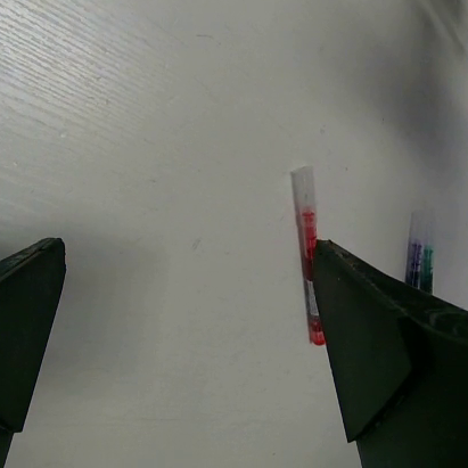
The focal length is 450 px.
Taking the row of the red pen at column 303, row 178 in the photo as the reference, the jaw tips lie below it.
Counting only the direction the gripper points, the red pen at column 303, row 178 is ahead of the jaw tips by 12.4 cm.
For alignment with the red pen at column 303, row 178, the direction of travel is right.
